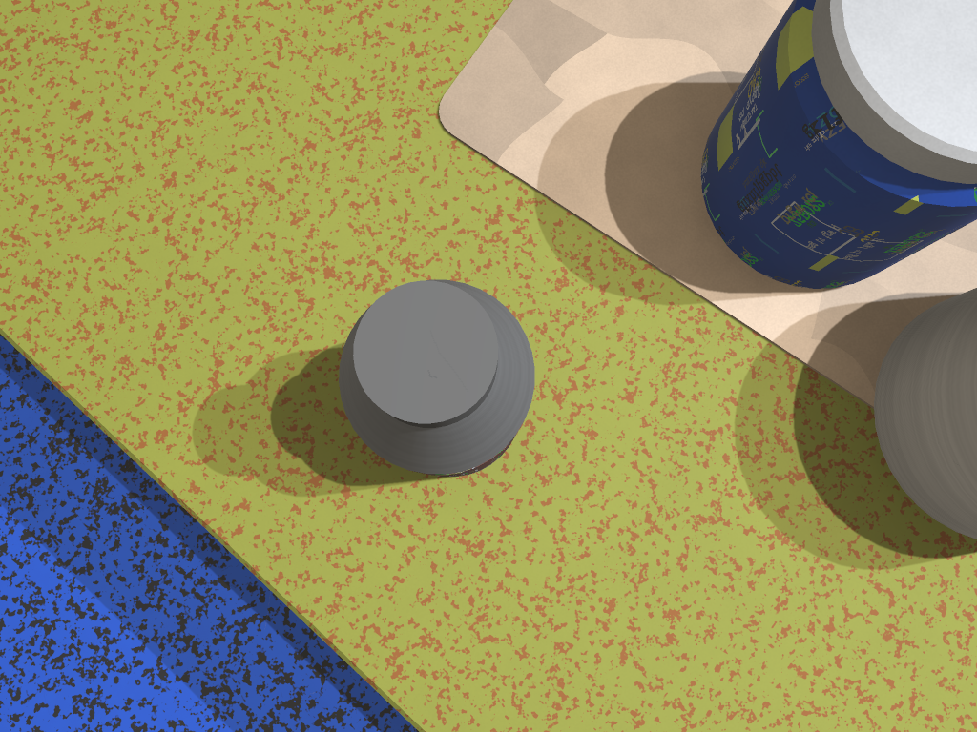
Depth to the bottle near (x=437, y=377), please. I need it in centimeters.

16.8

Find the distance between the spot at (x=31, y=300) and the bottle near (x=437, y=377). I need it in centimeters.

20.2

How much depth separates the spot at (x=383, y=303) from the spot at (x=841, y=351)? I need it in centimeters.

12.1

